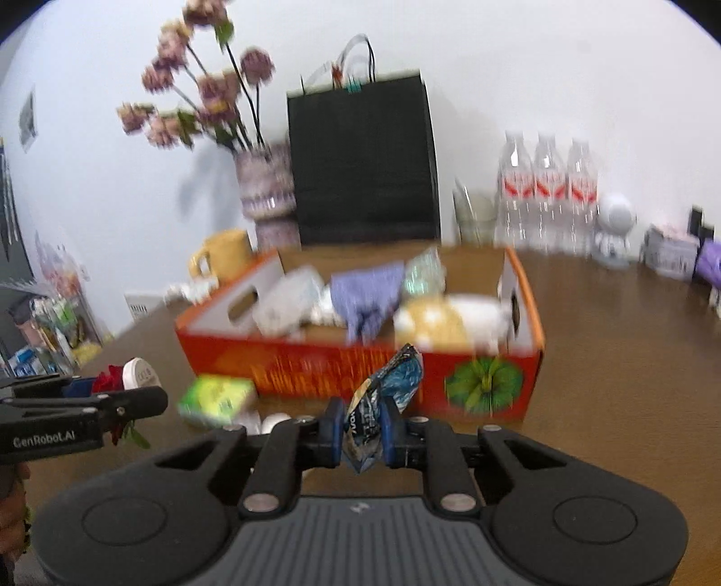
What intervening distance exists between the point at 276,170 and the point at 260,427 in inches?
20.04

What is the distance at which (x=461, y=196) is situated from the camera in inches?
22.97

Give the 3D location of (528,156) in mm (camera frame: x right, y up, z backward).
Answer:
(298, 301, -491)

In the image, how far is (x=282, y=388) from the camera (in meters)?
0.296

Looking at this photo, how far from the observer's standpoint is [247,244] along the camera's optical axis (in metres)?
0.625

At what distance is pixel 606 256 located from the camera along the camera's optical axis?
0.499 meters

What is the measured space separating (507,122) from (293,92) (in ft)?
1.454

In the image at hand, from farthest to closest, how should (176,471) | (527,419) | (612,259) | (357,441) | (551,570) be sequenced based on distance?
(612,259) > (527,419) > (357,441) > (176,471) > (551,570)

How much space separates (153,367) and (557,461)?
447 mm

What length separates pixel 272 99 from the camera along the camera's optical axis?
602 millimetres

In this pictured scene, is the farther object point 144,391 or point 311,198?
point 311,198

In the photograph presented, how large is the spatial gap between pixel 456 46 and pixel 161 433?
0.742 m

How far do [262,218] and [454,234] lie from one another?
0.390 metres

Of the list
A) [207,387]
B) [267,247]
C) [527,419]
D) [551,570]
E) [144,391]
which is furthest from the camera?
[267,247]

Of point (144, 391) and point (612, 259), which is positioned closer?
point (144, 391)

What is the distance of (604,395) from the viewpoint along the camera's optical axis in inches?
9.70

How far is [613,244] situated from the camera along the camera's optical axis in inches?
19.09

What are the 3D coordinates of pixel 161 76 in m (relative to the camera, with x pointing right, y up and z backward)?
(-0.393, 0.487, -0.429)

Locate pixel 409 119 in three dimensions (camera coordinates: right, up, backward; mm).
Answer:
(76, 326, -457)

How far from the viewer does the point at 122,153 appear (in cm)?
80.6

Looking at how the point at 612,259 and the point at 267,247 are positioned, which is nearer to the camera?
the point at 612,259

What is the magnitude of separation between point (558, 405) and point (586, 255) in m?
0.440

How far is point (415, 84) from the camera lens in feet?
1.382
